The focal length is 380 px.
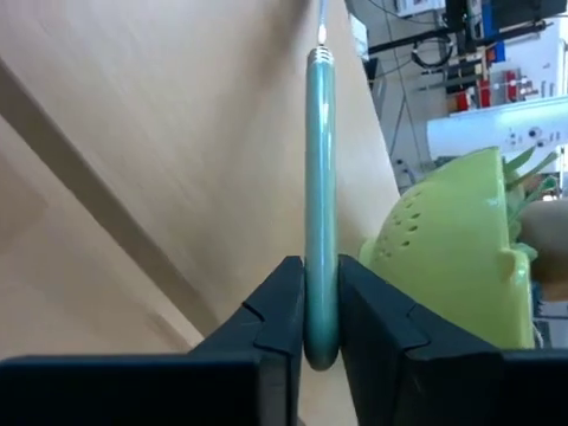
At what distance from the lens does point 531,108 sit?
13.195 feet

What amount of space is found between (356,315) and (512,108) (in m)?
4.921

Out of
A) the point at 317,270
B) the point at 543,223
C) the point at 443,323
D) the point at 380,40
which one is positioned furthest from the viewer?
the point at 380,40

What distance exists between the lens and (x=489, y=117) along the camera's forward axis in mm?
4314

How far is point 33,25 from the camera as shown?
6.9cm

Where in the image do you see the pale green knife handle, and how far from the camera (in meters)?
[322, 176], 0.103 meters

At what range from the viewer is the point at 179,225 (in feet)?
0.321

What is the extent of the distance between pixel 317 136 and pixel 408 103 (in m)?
4.702

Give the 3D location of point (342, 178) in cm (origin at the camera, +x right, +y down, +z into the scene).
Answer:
(2.9, -1.7, 19.1)

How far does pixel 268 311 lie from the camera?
7.3 centimetres

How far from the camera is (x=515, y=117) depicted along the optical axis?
4109mm

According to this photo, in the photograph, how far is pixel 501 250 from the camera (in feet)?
0.371

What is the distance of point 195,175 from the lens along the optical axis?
10.4cm

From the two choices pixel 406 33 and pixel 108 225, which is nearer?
pixel 108 225

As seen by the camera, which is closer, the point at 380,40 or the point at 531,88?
the point at 380,40

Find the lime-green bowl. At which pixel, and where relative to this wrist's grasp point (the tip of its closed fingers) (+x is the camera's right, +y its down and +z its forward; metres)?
(451, 253), offset (0.040, -0.005, 0.010)

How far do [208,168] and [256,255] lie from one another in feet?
0.111

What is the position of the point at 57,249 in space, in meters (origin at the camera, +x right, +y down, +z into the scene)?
(-0.126, 0.020, 0.215)

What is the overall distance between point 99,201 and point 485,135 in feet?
16.605
